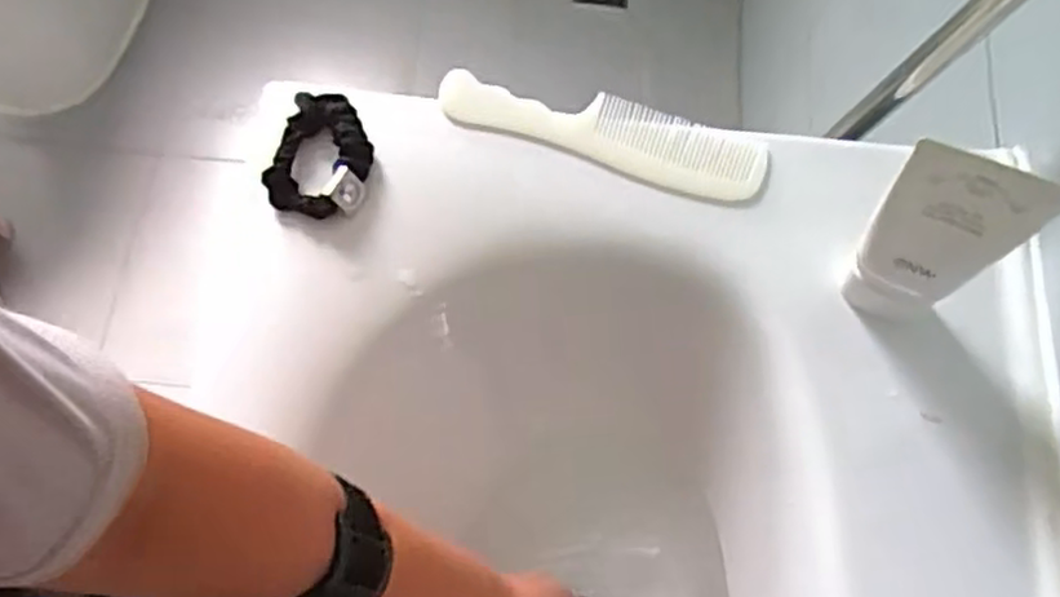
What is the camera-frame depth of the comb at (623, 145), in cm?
55.9
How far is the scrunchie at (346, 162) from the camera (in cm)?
53.1
